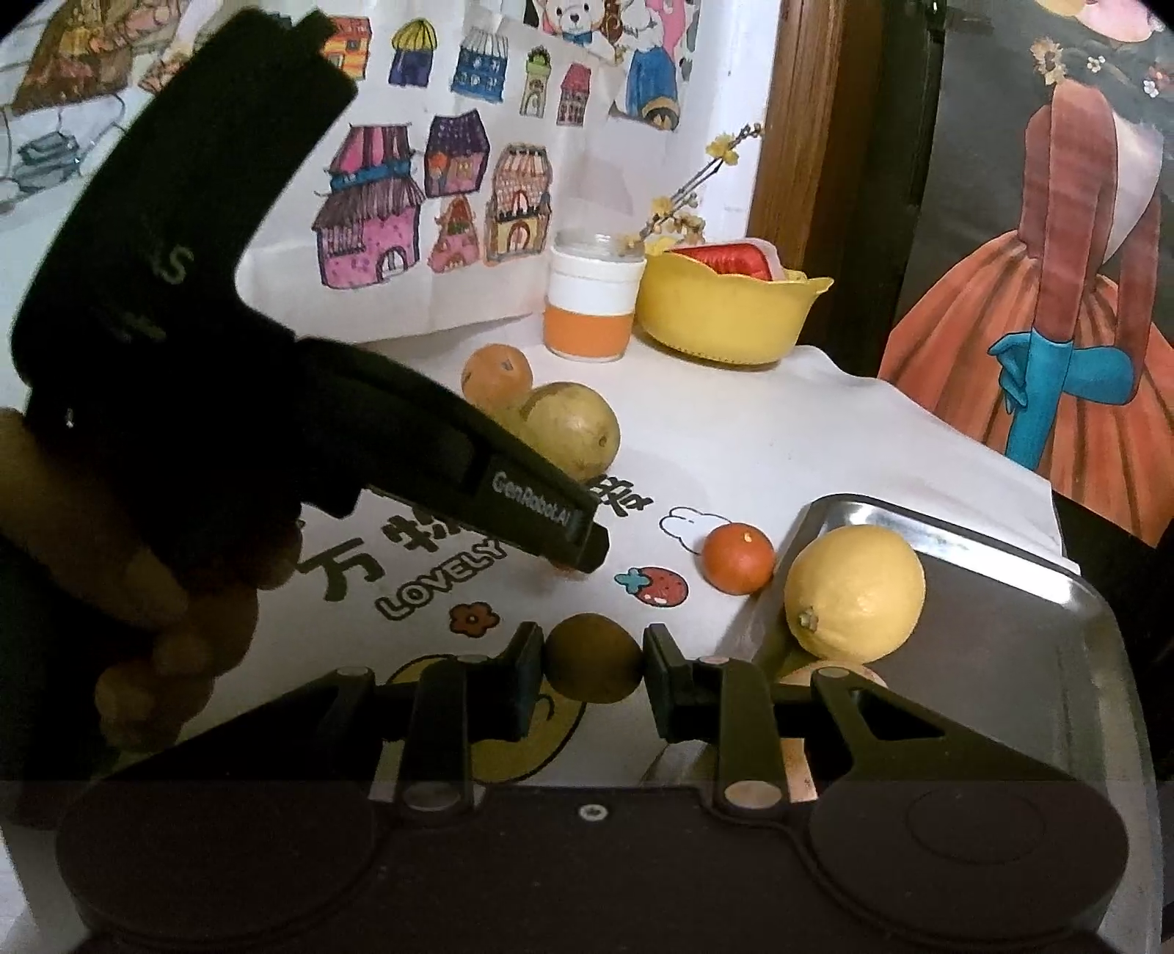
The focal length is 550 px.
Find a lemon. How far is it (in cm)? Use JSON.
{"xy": [853, 591], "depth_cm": 17.8}
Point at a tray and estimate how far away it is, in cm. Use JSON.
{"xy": [1017, 650], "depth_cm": 20.4}
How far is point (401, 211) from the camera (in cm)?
31.2
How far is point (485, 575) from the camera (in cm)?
22.4
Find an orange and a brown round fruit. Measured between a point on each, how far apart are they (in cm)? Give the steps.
Orange: pixel (735, 555), depth ~ 22.7 cm
Brown round fruit: pixel (593, 660), depth ~ 13.2 cm
Offset in the image plane ~ 6.3 cm
Depth offset = 22.7 - 13.2 = 9.5 cm
Total distance = sqrt(offset in the image plane**2 + depth offset**2) = sqrt(6.3**2 + 9.5**2) = 11.4 cm
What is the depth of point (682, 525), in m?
0.275
